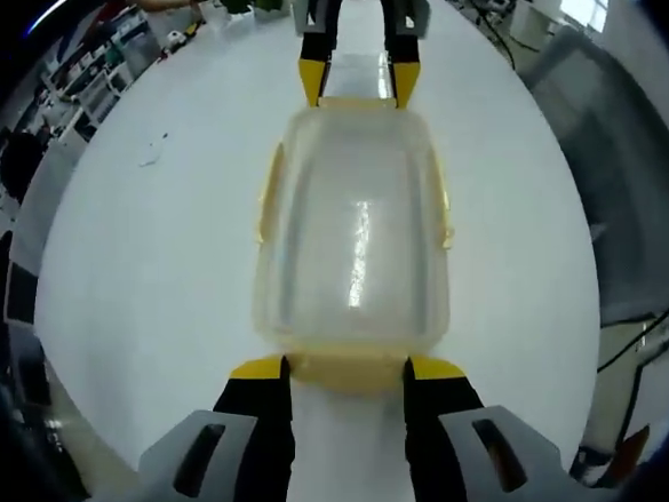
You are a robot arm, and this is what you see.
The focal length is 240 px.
The depth of the spot at column 535, row 363 is 135mm.
From the viewpoint of this photo, the spot at column 208, row 288 is 194mm away.
In the real scene, the spot at column 535, row 363 and the spot at column 356, row 369 are separated by 163mm, point to point.
